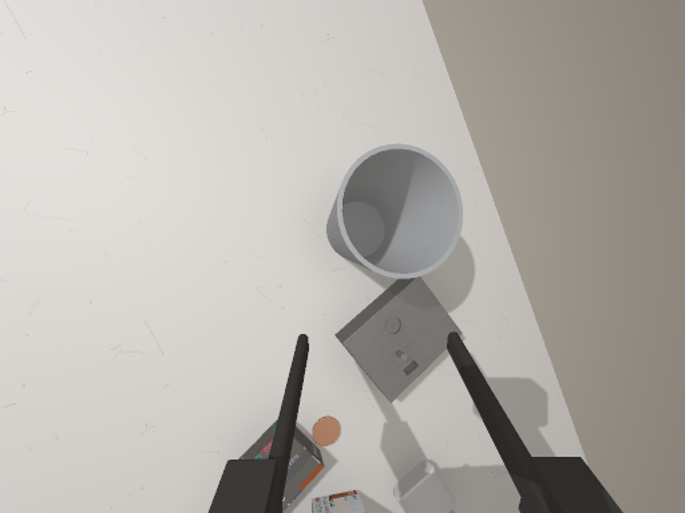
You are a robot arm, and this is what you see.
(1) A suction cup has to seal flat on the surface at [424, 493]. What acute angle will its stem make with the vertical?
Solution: 0 deg
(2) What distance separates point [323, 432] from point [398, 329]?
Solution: 11.0 cm
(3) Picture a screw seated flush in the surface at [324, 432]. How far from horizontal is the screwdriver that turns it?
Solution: 90 deg
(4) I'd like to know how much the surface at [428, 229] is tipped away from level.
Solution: 83 deg
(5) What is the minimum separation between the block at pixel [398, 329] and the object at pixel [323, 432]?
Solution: 4.4 cm
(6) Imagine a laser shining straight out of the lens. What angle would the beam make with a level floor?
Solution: 77 deg
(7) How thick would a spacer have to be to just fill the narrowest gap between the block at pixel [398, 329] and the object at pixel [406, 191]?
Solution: 2.8 cm
